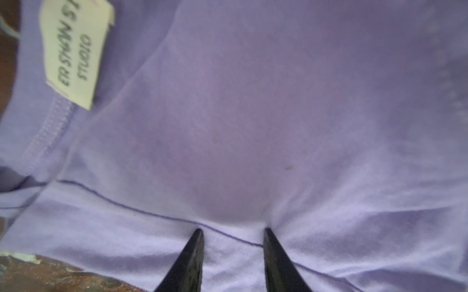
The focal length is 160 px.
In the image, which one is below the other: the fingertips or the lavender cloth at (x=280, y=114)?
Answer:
The fingertips
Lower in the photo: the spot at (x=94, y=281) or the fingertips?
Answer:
The spot at (x=94, y=281)
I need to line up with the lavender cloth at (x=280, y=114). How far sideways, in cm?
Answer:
Right: 2.0 centimetres
